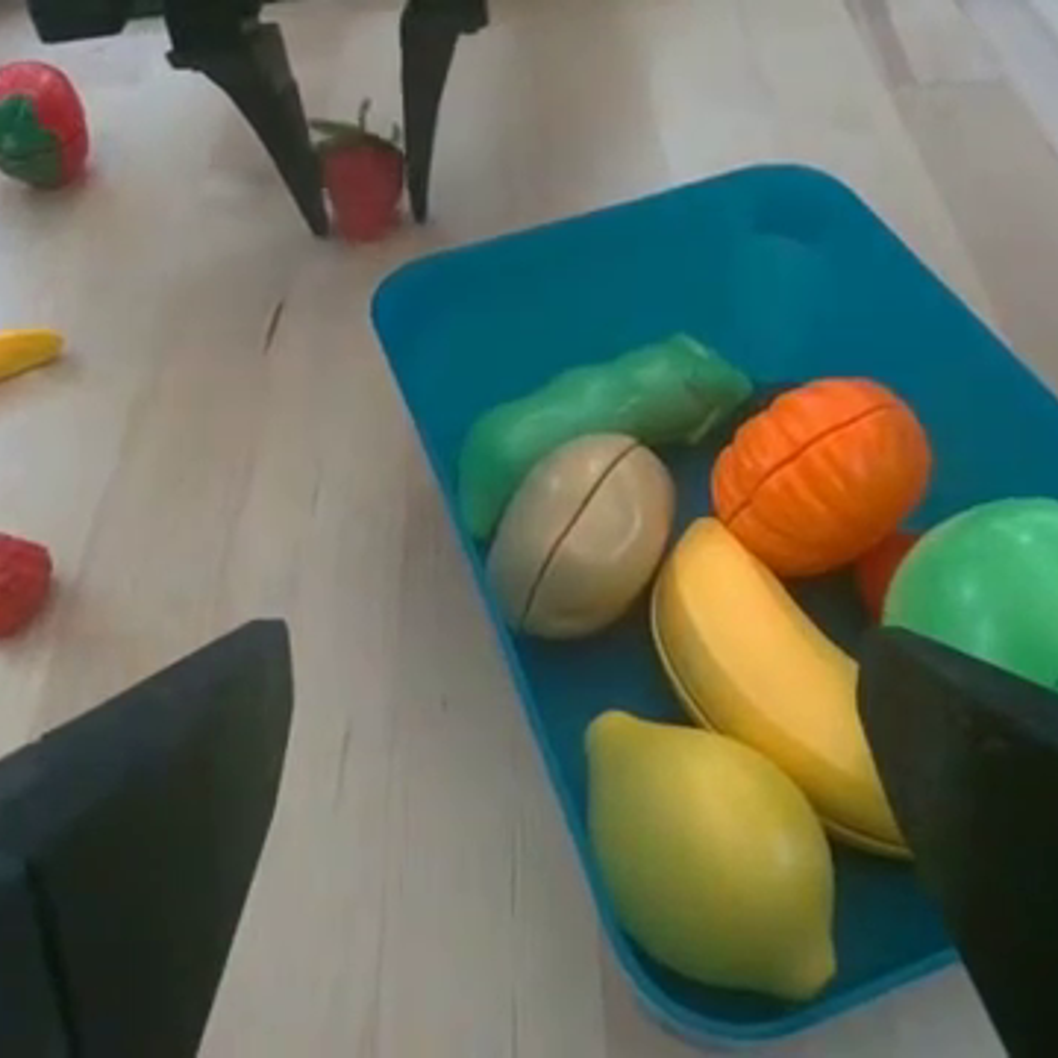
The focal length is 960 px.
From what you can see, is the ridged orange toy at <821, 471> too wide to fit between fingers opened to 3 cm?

Yes.

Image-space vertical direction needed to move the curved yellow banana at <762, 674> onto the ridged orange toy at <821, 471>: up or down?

Up.

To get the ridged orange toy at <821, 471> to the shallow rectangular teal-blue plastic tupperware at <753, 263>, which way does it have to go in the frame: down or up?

Up.

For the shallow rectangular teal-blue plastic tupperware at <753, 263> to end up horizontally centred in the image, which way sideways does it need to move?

Left.

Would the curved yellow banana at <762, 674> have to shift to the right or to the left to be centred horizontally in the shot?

Left.

